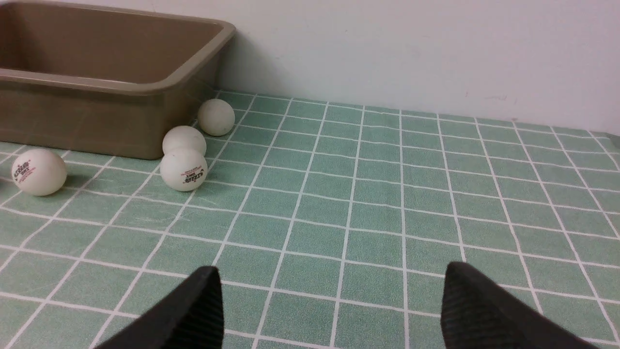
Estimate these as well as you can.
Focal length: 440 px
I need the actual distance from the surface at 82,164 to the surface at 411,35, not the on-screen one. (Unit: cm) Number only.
39.5
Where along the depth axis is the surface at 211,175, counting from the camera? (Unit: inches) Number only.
17.0
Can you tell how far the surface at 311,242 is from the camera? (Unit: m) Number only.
0.363
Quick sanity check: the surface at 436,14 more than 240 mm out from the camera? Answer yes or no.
Yes
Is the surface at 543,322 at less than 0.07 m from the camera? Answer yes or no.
No
